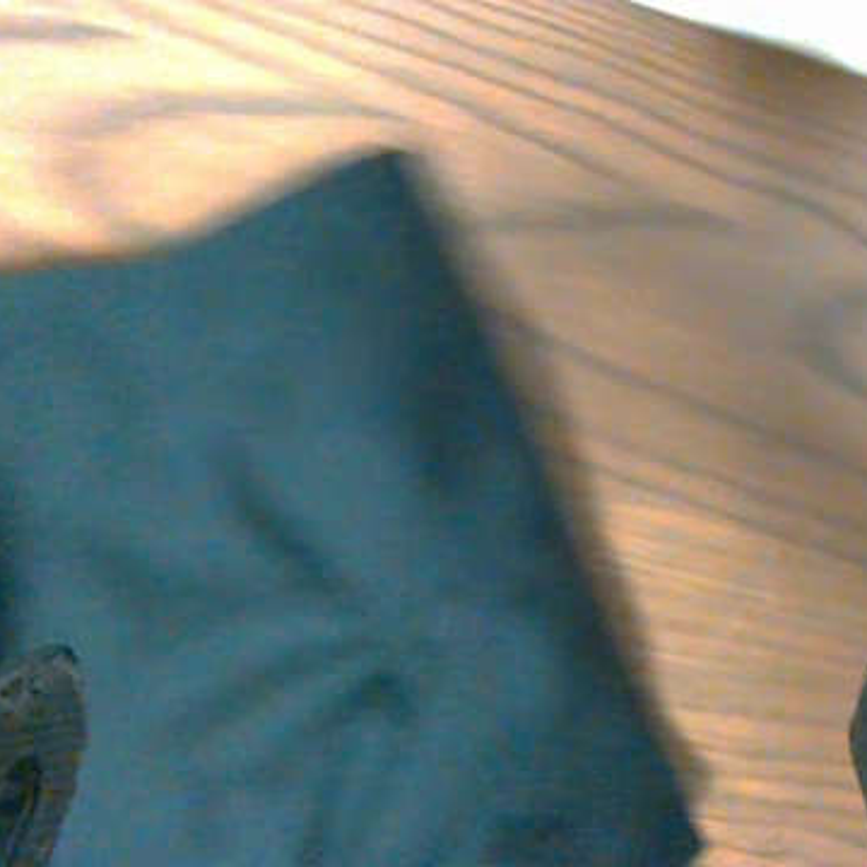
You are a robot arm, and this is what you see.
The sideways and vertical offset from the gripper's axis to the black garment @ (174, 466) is 9.0 cm left and 3.6 cm down.
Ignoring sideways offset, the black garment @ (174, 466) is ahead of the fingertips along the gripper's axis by 13.7 cm.
